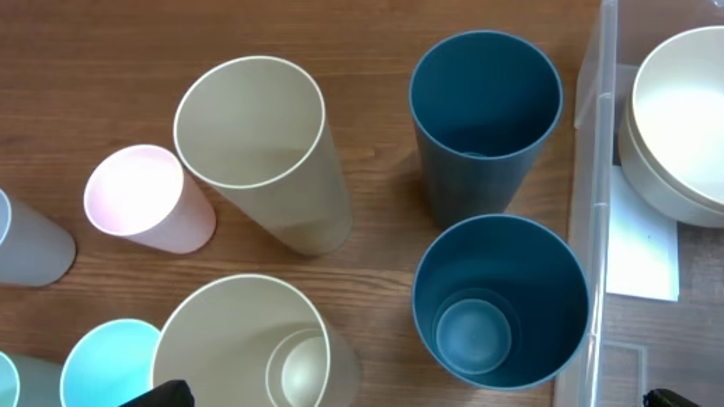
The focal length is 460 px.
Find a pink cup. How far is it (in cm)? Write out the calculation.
Location: (146, 205)
Opposite edges: (140, 242), (167, 150)
Size in the image = sqrt((167 - 140)^2 + (242 - 150)^2) = 96 px
Actual size ≈ 7.5 cm
Distance = focal length * actual size / size in the image = 460 * 7.5 / 96 = 35.9 cm
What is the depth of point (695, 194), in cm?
34.7
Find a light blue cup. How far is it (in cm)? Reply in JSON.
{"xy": [105, 374], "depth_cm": 33.6}
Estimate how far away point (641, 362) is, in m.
0.376
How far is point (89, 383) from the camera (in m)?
0.320
